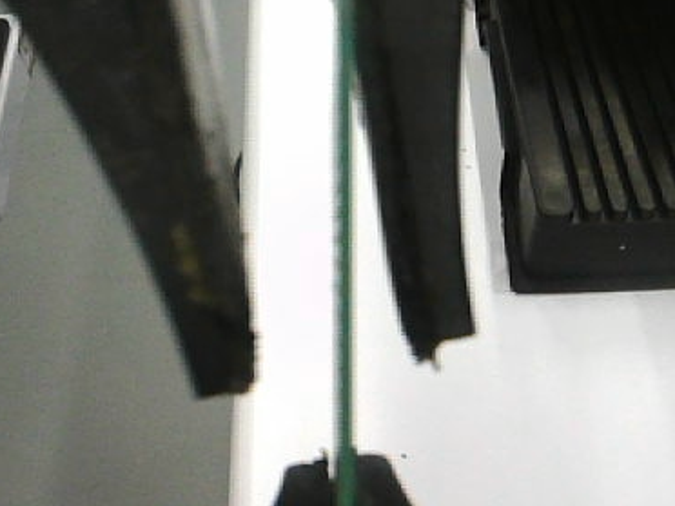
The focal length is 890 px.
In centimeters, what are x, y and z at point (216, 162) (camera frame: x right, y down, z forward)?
(-1.5, -1.1, 11.1)

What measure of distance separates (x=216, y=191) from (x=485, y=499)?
0.220 m

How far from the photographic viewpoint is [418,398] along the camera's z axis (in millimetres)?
323

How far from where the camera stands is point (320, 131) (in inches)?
15.74

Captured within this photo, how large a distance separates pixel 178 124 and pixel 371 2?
2.6 centimetres

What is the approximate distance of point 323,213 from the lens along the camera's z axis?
374 millimetres

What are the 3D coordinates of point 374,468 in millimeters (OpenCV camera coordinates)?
(4, 26, 107)

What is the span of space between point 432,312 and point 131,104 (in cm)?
4.2

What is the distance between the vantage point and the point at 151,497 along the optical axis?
109.0cm

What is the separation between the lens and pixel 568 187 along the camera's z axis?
0.333m

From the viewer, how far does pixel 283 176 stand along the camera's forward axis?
38.5 centimetres

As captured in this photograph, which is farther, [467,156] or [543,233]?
[467,156]

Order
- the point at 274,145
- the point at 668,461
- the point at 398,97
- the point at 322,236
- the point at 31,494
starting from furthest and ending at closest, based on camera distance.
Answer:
the point at 31,494, the point at 274,145, the point at 322,236, the point at 668,461, the point at 398,97

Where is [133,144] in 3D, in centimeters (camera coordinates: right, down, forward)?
(-2.4, -1.3, 10.4)

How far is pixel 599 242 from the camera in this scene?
330 mm

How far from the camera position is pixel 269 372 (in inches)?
13.04

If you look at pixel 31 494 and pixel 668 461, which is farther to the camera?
pixel 31 494

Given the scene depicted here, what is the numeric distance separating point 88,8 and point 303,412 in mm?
240

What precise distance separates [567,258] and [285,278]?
0.108 meters

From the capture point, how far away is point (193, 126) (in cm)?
10.5

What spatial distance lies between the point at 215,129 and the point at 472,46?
33.2 centimetres

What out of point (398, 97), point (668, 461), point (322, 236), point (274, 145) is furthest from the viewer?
point (274, 145)
